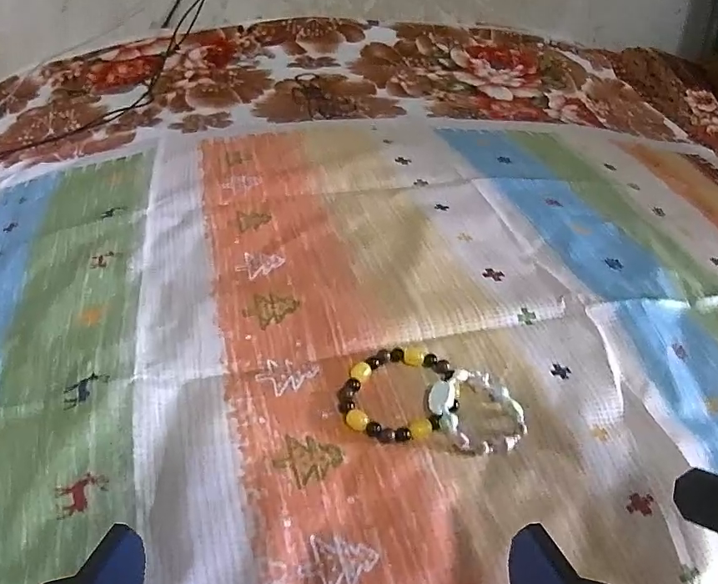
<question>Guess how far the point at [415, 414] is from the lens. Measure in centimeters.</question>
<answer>32.3 cm</answer>
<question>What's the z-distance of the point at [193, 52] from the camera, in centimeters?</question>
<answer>85.8 cm</answer>
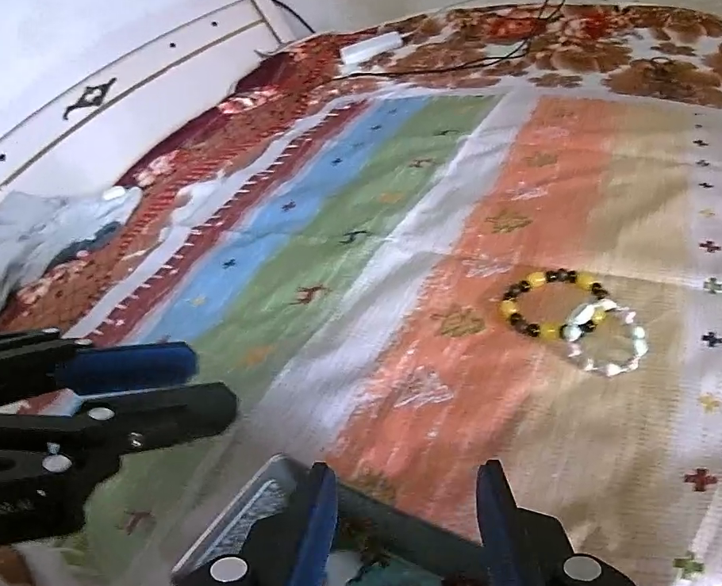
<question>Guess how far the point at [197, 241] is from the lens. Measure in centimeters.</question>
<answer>61.2 cm</answer>
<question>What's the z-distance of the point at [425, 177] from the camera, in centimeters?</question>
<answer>56.1 cm</answer>
